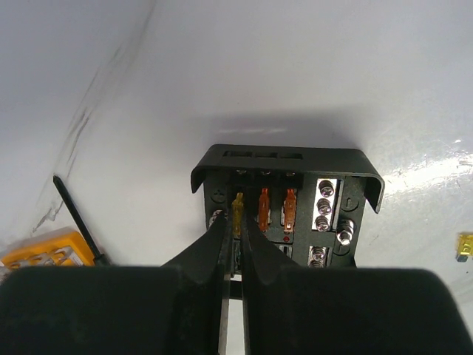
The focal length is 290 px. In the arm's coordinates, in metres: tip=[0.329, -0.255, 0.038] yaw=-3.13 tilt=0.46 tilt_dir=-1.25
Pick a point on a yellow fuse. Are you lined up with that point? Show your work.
Yellow fuse: pixel (237, 201)
Where the gripper would land: (227, 205)
Offset right in the image ≈ 0.006 m
Offset up in the image ≈ 0.007 m
Image right, in the arm's axes = (cos(yaw), sin(yaw)) = (cos(-3.13), sin(-3.13)) = (-1.000, -0.012)
Image up, in the arm's axes = (-sin(yaw), cos(yaw)) = (0.012, -1.000)
Move = offset right × image right + offset up × image up = 0.006 × (-1.000, -0.012) + 0.007 × (0.012, -1.000) = (-0.006, -0.007) m
New position = tip + move = (0.329, -0.255) + (-0.006, -0.007) = (0.323, -0.262) m
Length of the move = √((-0.006)² + (-0.007)²) = 0.009 m
Lined up (within 0.02 m)? 0.009 < 0.02, so yes
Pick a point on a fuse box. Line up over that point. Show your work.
Fuse box: pixel (288, 159)
Where the gripper would land: (227, 205)
Offset right in the image ≈ 0.030 m
Offset up in the image ≈ 0.027 m
Image right, in the arm's axes = (cos(yaw), sin(yaw)) = (cos(-3.13), sin(-3.13)) = (-1.000, -0.012)
Image up, in the arm's axes = (-sin(yaw), cos(yaw)) = (0.012, -1.000)
Move = offset right × image right + offset up × image up = 0.030 × (-1.000, -0.012) + 0.027 × (0.012, -1.000) = (-0.030, -0.027) m
New position = tip + move = (0.329, -0.255) + (-0.030, -0.027) = (0.299, -0.282) m
Length of the move = √((-0.030)² + (-0.027)²) = 0.040 m
Lined up already (within 0.02 m)? 0.040 ≥ 0.02, so no
